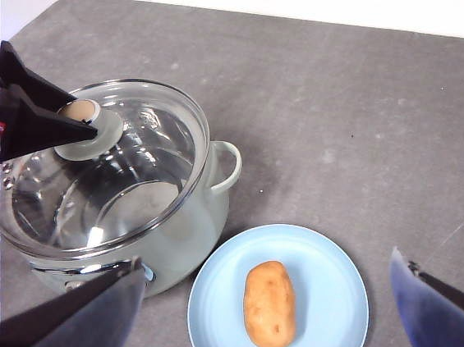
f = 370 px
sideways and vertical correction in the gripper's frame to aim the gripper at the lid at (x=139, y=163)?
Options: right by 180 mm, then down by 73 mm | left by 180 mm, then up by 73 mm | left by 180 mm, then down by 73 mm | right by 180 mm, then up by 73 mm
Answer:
left by 180 mm, then down by 73 mm
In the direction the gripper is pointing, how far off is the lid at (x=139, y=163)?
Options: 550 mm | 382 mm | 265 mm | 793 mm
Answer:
382 mm
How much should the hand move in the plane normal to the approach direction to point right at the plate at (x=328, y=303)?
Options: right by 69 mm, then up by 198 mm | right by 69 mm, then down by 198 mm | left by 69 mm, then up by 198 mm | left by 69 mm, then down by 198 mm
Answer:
right by 69 mm, then down by 198 mm
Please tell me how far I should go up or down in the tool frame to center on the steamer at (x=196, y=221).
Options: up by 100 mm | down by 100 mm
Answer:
down by 100 mm
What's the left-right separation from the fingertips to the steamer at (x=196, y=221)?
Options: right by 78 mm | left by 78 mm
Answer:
left by 78 mm
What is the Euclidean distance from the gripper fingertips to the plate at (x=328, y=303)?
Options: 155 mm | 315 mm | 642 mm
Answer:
315 mm
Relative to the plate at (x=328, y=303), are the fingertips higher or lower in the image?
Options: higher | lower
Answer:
higher
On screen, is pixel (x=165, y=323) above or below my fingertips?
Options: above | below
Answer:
below
